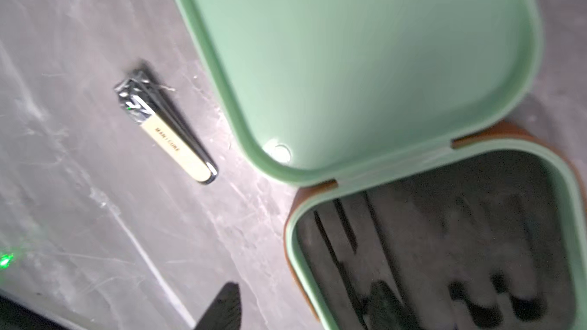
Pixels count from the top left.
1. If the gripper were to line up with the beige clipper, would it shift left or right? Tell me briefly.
left
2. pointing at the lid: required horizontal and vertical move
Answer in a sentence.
Shift it 0.9 inches to the right and 2.9 inches up.
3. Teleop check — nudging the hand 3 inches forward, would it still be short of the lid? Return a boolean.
False
